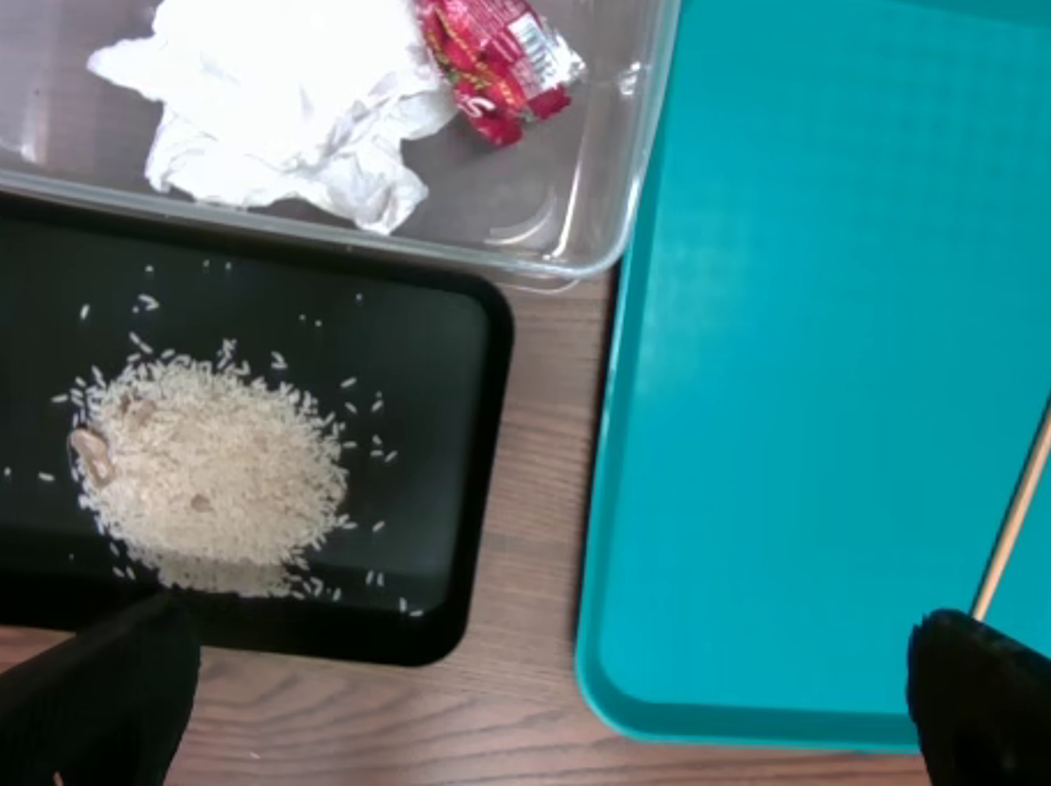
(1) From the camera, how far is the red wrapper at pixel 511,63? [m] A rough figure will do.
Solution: About 0.34 meters.
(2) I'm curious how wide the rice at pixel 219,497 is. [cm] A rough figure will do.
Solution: About 11 centimeters.
